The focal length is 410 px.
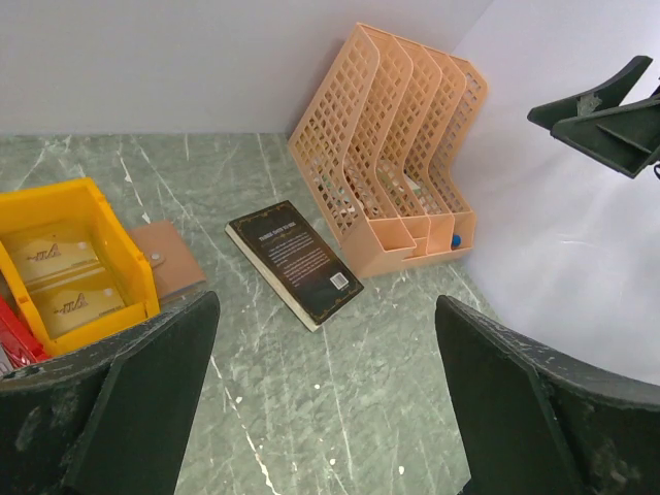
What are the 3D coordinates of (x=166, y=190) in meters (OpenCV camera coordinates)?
(-0.248, -0.091, 0.615)

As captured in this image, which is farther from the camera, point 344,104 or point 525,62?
point 525,62

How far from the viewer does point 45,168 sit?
0.536 m

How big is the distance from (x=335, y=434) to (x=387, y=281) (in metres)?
0.303

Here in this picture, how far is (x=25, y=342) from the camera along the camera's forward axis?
353 millimetres

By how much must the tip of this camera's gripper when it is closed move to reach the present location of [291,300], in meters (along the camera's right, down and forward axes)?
(-0.057, 0.056, 0.449)

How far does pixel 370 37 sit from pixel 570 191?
461 mm

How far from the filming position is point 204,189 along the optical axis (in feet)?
2.144

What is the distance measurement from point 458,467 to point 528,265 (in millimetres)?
439

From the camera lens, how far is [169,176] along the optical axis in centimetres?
63.3

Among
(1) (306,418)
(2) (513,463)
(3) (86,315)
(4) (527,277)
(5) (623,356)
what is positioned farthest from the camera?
(4) (527,277)

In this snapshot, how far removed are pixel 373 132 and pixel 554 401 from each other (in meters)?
0.710

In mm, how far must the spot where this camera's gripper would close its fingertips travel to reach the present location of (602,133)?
336

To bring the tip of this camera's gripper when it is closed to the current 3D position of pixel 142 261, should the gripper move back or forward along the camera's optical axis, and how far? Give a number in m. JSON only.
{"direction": "forward", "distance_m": 0.297}

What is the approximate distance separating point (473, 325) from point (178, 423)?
8.8cm

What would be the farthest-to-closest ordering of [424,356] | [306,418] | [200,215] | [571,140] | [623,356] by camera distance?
[623,356] > [424,356] > [200,215] > [306,418] > [571,140]

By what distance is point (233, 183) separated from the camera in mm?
694

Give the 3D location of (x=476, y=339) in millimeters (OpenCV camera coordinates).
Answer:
(40, 24, 110)

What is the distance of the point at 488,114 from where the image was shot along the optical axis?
836 millimetres

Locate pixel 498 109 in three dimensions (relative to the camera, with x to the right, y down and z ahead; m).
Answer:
(0.347, -0.287, 0.820)

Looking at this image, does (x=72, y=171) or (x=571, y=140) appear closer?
(x=571, y=140)

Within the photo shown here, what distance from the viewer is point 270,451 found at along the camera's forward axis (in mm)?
477

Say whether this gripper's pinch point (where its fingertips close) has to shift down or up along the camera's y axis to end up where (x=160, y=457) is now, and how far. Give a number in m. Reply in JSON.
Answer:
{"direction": "down", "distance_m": 0.034}

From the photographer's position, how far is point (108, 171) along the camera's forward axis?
583 mm

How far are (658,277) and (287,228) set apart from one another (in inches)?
25.01

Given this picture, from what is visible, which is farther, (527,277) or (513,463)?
(527,277)

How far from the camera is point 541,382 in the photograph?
3.06 inches
